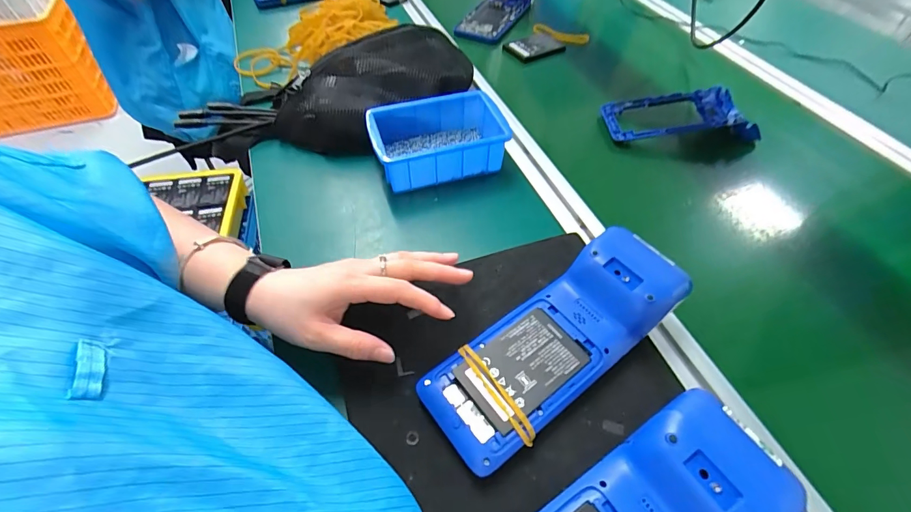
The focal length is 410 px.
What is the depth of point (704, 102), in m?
0.538
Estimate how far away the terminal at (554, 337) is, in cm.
31.4
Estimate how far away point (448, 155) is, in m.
0.450
